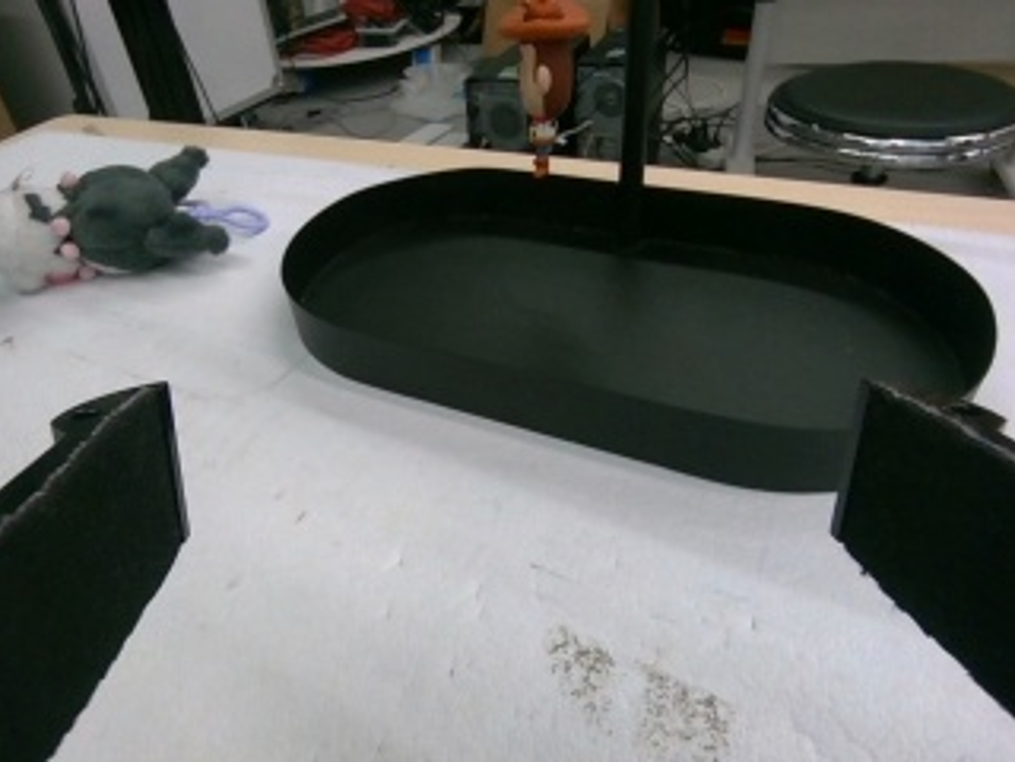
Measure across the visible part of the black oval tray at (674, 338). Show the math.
Real size ≈ 29.1 cm
Edges: (283, 264), (978, 380)
Size in pixels = √((978 − 283)² + (380 − 264)²) = 705 px
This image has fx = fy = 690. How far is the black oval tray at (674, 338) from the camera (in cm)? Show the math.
Distance from the camera = focal length × real size ÷ size in pixels = 690 × 29.1 ÷ 705 = 28.5 cm
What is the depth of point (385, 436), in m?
0.271
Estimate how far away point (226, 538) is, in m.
0.241
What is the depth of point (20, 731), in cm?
5.9
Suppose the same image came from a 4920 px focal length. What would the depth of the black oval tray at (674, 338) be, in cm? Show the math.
Distance from the camera = focal length × real size ÷ size in pixels = 4920 × 29.1 ÷ 705 = 203.1 cm
